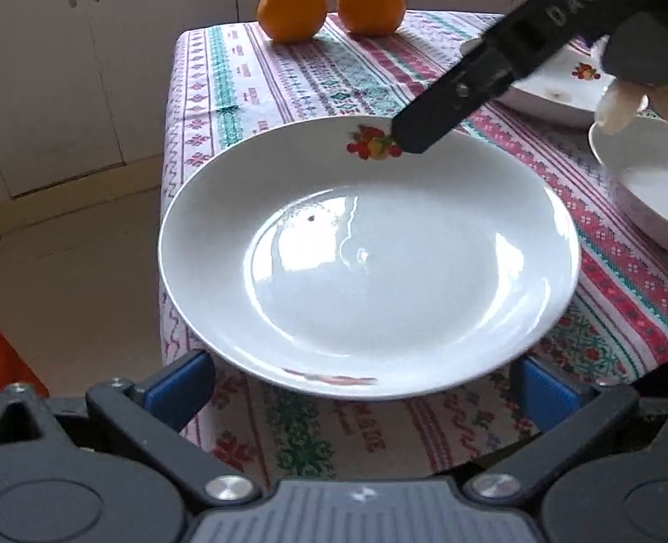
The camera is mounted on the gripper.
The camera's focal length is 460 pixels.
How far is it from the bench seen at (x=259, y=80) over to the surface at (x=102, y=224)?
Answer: 941 mm
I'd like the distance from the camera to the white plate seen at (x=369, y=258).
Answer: 215 mm
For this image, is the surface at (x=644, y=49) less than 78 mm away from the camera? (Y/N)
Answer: N
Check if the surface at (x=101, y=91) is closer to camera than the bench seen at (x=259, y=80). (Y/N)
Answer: N
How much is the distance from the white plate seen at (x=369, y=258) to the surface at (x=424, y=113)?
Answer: 75 mm
